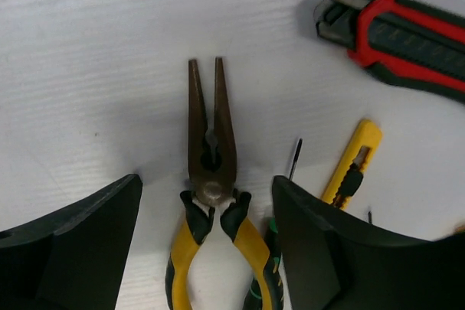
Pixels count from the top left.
<question>How close are the fingertips to the black-green screwdriver located at (252, 308), distance-wise in mm? Use a full sentence.</question>
<answer>The distance separating the black-green screwdriver located at (252, 308) from the fingertips is 90 millimetres.</answer>
<question>How close are the fingertips to the red-black utility knife located at (404, 34), distance-wise in mm? Use a full sentence.</question>
<answer>The distance separating the red-black utility knife located at (404, 34) from the fingertips is 104 millimetres.</answer>
<question>How close are the fingertips to the slim yellow utility knife located at (354, 165), distance-wise in mm? Use a full sentence.</question>
<answer>The distance separating the slim yellow utility knife located at (354, 165) from the fingertips is 76 millimetres.</answer>
